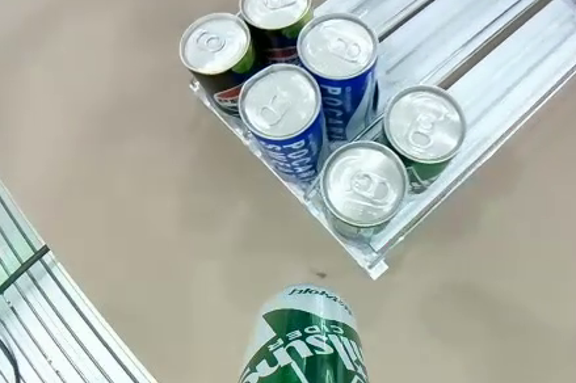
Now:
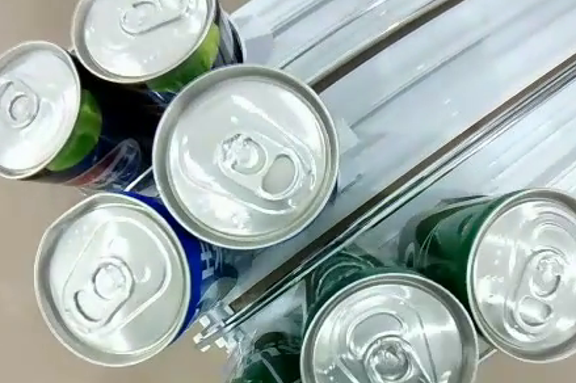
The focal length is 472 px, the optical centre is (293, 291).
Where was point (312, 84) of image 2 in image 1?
hidden
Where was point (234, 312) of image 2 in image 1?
hidden
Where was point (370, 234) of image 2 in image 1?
hidden
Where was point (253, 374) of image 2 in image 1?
moved
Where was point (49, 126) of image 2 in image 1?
[233, 49]
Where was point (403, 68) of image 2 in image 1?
[405, 42]
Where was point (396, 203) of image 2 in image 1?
hidden
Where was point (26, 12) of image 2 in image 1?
[155, 28]
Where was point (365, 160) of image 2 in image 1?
[391, 95]
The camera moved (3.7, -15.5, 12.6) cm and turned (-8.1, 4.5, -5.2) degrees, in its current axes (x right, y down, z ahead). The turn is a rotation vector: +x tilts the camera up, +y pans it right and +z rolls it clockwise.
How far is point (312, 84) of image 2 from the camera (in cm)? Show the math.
Same point in image 1: hidden, so can't triangulate
Depth by eye: about 24.9 cm
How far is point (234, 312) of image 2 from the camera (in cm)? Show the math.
Same point in image 1: hidden, so can't triangulate
Depth by eye: about 27.1 cm
